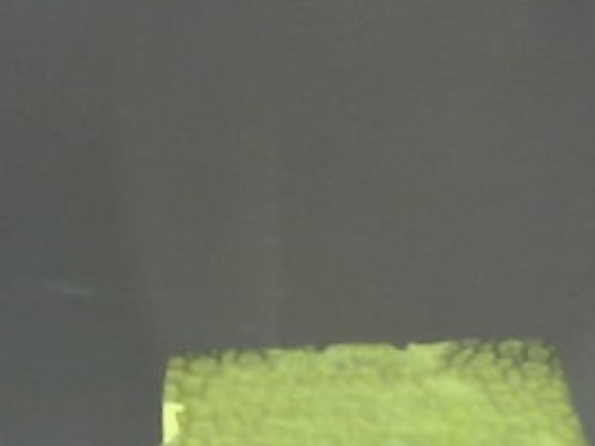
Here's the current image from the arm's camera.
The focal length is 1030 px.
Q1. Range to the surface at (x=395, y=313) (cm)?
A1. Roughly 23.5 centimeters.

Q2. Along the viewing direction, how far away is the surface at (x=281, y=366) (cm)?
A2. About 15.9 centimeters.

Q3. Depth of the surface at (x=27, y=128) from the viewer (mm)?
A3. The surface at (x=27, y=128) sits about 215 millimeters away.

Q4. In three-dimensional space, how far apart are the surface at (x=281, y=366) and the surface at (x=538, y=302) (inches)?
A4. The distance is about 3.8 inches.

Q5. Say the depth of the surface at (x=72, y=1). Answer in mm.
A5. The surface at (x=72, y=1) sits about 208 millimeters away.

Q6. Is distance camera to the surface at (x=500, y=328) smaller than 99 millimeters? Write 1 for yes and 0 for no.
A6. 0

